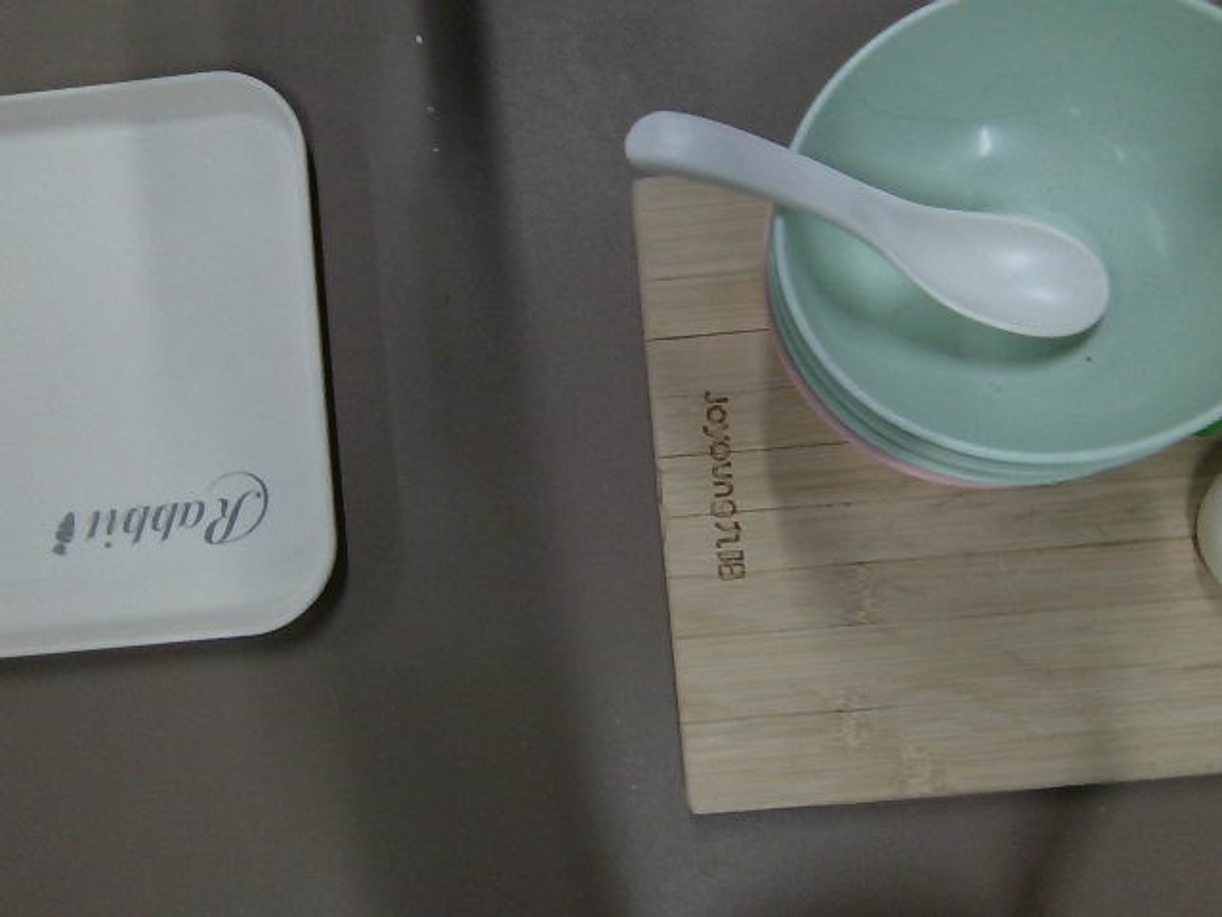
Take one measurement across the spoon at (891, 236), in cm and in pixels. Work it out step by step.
True size ≈ 15.3 cm
Edge pixels: (624, 153), (1105, 303)
Size in pixels = √((1105 − 624)² + (303 − 153)²) = 504 px
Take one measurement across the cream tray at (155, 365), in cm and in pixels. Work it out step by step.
True size ≈ 22.8 cm
Edge pixels: (132, 82), (172, 642)
Size in pixels = √((172 − 132)² + (642 − 82)²) = 561 px
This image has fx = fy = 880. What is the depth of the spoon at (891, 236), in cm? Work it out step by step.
Depth = focal length × true size ÷ size in pixels = 880 × 15.3 ÷ 504 = 26.7 cm
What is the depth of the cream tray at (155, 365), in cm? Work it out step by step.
Depth = focal length × true size ÷ size in pixels = 880 × 22.8 ÷ 561 = 35.8 cm
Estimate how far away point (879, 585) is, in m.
0.332
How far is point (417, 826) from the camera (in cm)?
34.0
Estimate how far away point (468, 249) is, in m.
0.354
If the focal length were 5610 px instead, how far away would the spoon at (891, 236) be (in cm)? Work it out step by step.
Depth = focal length × true size ÷ size in pixels = 5610 × 15.3 ÷ 504 = 170.3 cm
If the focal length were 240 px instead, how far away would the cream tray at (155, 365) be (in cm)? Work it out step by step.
Depth = focal length × true size ÷ size in pixels = 240 × 22.8 ÷ 561 = 9.8 cm
